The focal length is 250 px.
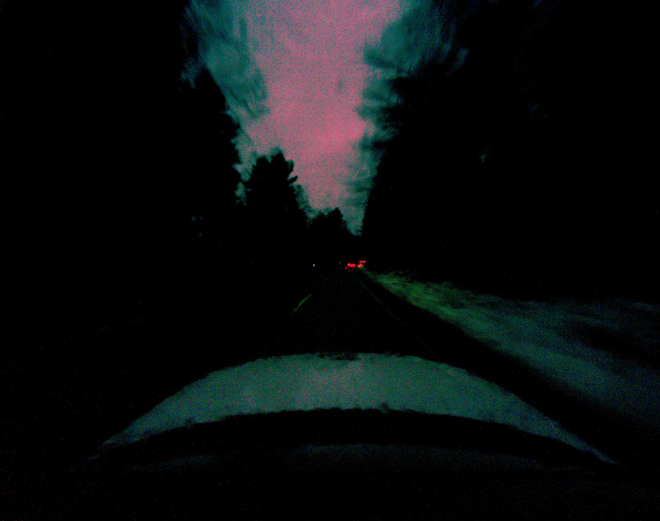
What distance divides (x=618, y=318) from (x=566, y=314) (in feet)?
3.19

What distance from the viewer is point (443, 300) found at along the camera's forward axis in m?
9.39

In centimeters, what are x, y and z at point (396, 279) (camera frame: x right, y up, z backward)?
(484, -156, -1929)

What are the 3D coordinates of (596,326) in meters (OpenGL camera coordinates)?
(4.46, -1.13, -4.21)

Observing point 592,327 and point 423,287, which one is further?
point 423,287

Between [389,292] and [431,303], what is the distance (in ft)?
11.1

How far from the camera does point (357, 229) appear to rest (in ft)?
177

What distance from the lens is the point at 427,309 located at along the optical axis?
7.27 metres

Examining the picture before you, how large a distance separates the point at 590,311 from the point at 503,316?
1897 mm

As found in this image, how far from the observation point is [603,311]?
14.5 ft

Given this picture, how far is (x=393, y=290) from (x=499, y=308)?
5063 mm

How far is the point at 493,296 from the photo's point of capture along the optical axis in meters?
8.62

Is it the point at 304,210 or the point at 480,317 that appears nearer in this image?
the point at 480,317

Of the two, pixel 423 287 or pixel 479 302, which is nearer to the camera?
pixel 479 302

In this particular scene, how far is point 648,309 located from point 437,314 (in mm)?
3742

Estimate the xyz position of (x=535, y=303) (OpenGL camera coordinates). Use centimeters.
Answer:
(541, -118, -665)

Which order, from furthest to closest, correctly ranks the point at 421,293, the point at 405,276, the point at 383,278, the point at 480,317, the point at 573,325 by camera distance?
1. the point at 383,278
2. the point at 405,276
3. the point at 421,293
4. the point at 480,317
5. the point at 573,325

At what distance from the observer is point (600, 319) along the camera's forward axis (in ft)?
14.1

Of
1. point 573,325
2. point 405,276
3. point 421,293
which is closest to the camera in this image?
point 573,325

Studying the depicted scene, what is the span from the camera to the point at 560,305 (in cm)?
569

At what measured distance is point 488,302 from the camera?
26.4 ft

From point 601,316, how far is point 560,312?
873mm

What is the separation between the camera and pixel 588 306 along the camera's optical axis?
4899 millimetres
